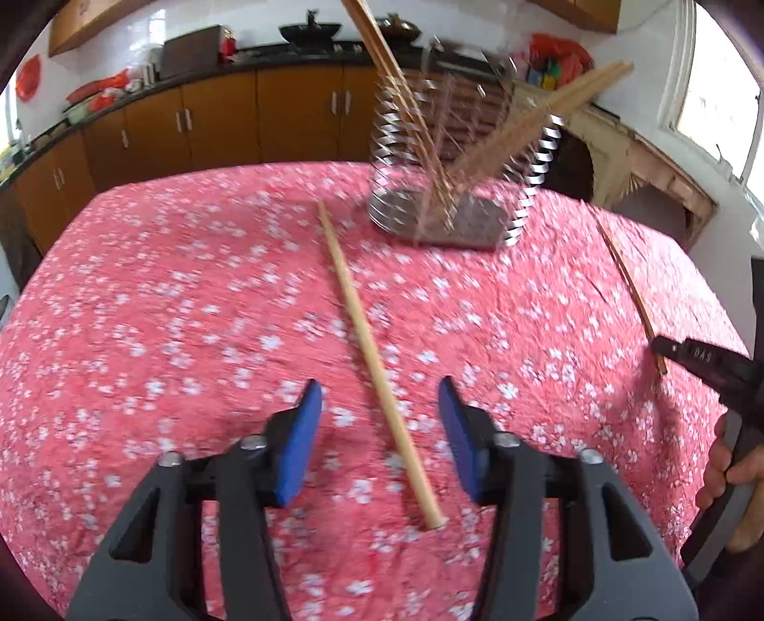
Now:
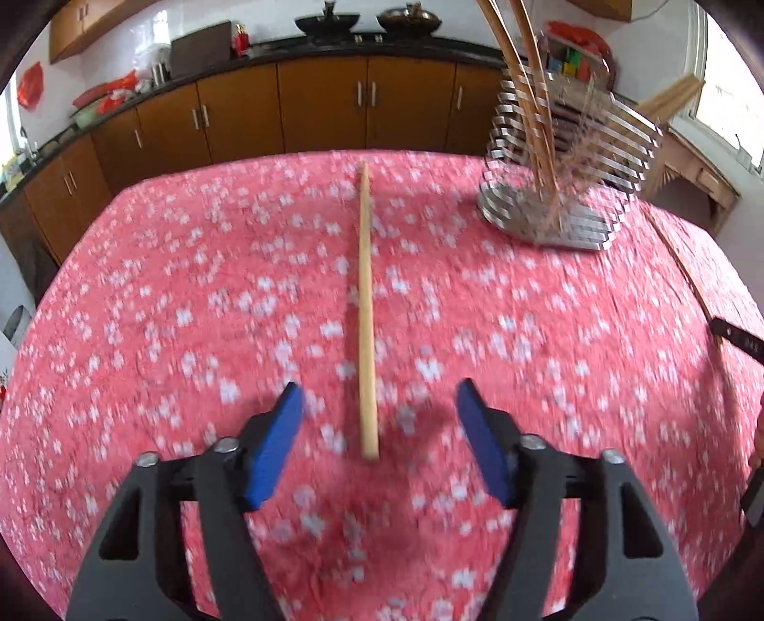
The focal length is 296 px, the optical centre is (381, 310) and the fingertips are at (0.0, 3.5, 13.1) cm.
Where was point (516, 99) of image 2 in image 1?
[391, 96]
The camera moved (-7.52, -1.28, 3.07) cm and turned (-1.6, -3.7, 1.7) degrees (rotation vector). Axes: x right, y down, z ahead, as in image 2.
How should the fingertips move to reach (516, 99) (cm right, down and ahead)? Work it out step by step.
Same point in image 1: (391, 96)
Lens distortion: too large to triangulate
Depth by eye ≈ 14.7 cm
Right of the camera ≈ 9.2 cm
Down from the camera ≈ -14.4 cm
From the fingertips = (right, down, depth) - fingertips = (9.2, -14.4, 14.7) - (0.0, 3.5, 13.1) = (9.2, -17.9, 1.6) cm
Between the fingers? no
